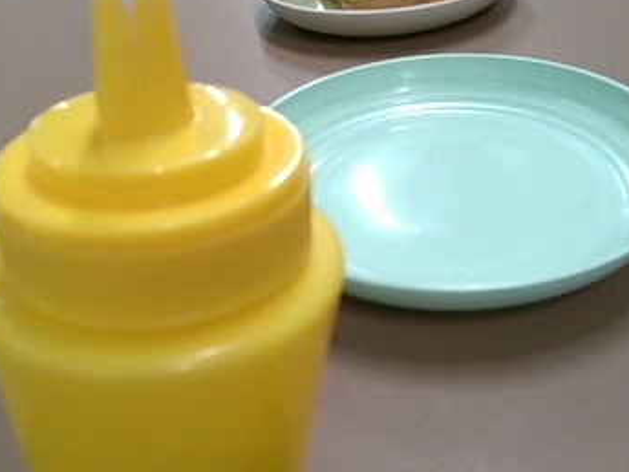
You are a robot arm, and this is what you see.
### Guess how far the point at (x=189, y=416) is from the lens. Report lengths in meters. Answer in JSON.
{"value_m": 0.078}

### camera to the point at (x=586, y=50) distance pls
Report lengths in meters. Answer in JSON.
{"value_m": 0.450}

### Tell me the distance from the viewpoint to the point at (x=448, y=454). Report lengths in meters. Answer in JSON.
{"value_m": 0.224}

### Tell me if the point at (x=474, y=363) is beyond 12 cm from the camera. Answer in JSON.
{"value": true}

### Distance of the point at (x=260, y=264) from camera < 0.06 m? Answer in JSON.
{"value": false}

